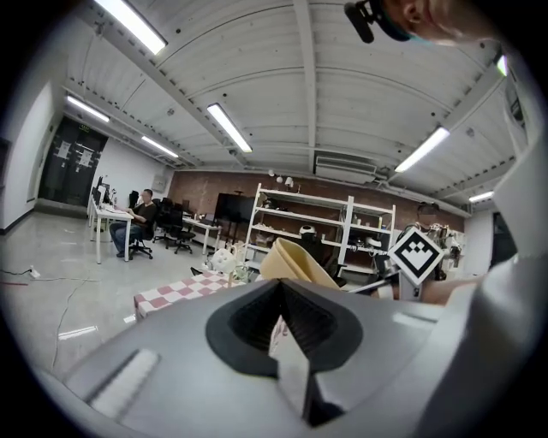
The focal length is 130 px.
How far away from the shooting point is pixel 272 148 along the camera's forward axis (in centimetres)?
288.1

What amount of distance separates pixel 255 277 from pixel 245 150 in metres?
2.449

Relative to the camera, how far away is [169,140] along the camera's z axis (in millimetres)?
2892

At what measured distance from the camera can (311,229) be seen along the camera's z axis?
2656 millimetres

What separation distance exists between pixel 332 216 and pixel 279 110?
253.6 centimetres

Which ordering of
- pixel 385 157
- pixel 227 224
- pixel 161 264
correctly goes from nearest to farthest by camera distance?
pixel 161 264
pixel 385 157
pixel 227 224

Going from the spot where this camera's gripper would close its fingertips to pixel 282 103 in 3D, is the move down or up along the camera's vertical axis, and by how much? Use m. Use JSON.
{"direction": "up", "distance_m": 1.799}

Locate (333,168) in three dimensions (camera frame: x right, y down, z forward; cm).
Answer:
(125.8, -108.6, 260.6)

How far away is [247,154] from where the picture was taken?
3.343m

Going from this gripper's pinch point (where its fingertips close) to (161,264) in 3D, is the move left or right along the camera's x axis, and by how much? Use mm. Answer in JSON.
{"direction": "left", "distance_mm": 2058}

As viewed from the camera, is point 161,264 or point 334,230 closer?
point 161,264

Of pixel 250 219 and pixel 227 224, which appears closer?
pixel 250 219

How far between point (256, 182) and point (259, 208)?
1182 millimetres

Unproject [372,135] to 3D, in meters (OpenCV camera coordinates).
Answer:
(1.646, -1.425, 1.694)

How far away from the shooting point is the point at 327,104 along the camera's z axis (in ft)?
4.676

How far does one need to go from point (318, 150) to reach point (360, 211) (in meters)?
1.710

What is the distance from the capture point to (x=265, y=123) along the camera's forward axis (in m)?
2.088

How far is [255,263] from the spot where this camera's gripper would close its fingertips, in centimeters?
312.7

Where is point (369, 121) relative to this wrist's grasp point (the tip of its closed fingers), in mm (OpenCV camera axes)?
(1417, -1543, 1328)

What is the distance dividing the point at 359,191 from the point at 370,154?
1.066 meters

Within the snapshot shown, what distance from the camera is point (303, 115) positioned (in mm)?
1736

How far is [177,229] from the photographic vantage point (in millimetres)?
2599

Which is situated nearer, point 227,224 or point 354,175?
point 354,175

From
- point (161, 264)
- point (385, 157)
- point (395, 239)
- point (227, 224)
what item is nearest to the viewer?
point (161, 264)

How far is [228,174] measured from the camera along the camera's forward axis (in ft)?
12.930

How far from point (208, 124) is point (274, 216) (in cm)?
260.4

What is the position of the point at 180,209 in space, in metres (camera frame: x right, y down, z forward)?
(-2.637, -0.249, 3.079)
